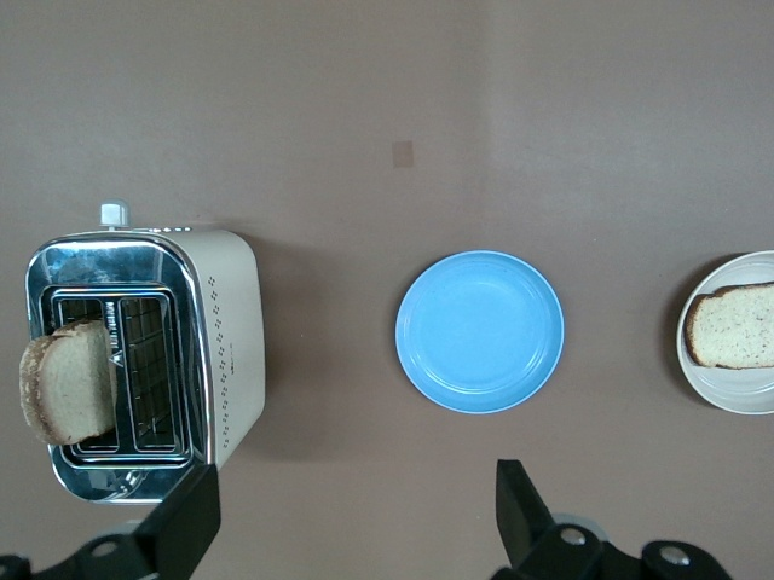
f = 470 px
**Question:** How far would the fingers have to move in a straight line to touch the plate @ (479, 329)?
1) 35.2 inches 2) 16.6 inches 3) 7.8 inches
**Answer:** 2)

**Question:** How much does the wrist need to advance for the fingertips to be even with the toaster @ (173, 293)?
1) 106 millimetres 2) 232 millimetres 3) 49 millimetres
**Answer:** 2)

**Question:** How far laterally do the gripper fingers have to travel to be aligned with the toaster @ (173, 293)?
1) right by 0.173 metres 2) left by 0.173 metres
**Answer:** 2)

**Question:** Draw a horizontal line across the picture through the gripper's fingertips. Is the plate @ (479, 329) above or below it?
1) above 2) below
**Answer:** 1)

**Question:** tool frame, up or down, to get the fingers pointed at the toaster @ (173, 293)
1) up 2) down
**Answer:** 1)

